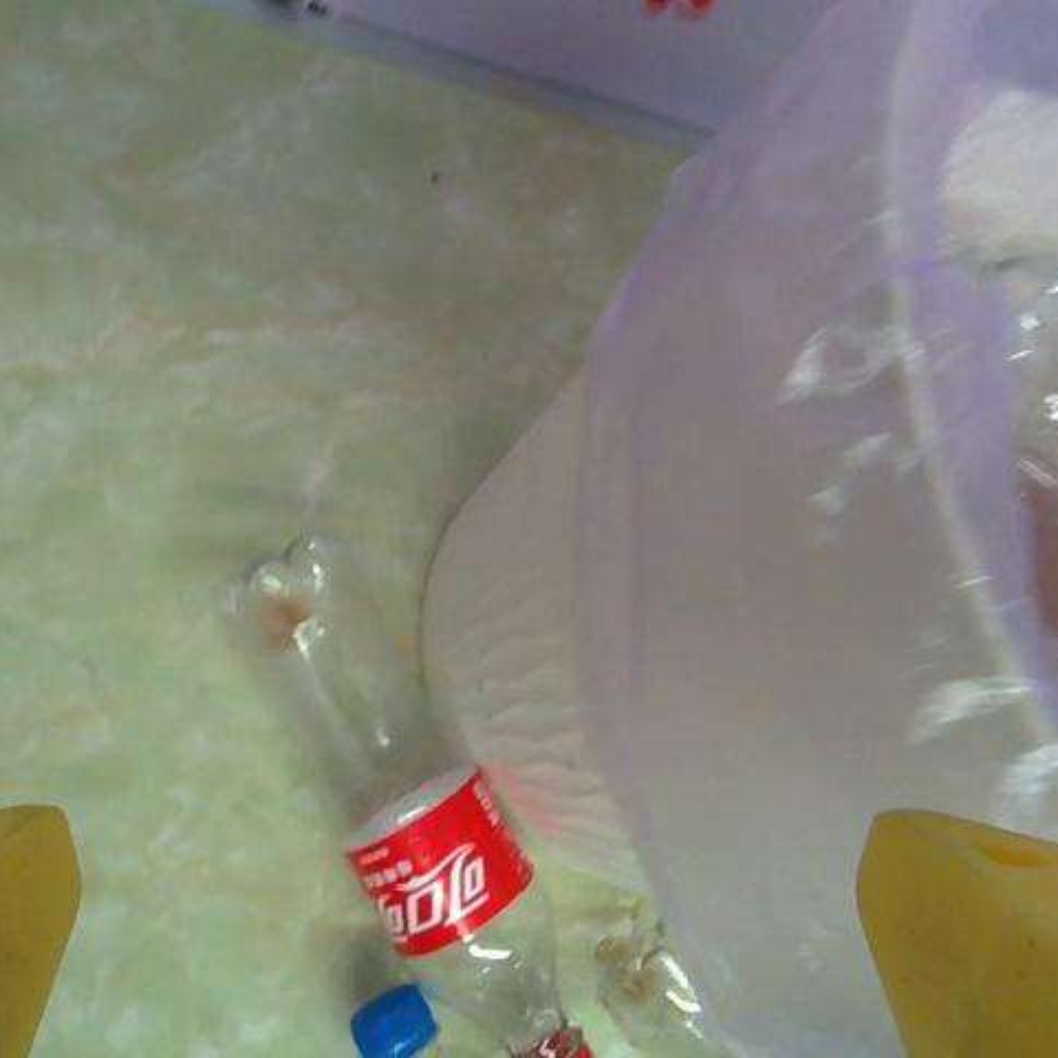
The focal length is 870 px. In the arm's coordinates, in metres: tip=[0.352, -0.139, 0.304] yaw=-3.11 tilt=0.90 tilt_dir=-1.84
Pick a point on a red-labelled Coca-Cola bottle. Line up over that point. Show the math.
Red-labelled Coca-Cola bottle: at (439, 878)
Going straight down, the gripper lands at: (219, 813)
Offset right in the image ≈ 0.074 m
Offset up in the image ≈ -0.020 m
Image right, in the arm's axes = (cos(yaw), sin(yaw)) = (cos(-3.11), sin(-3.11)) = (-1.000, -0.032)
Image up, in the arm's axes = (-sin(yaw), cos(yaw)) = (0.032, -1.000)
Move = offset right × image right + offset up × image up = 0.074 × (-1.000, -0.032) + (-0.020) × (0.032, -1.000) = (-0.075, 0.018) m
New position = tip + move = (0.352, -0.139) + (-0.075, 0.018) = (0.277, -0.121) m
Length of the move = √((-0.075)² + 0.018²) = 0.077 m
Lined up before the move (within 0.02 m)? 0.077 ≥ 0.02, so no
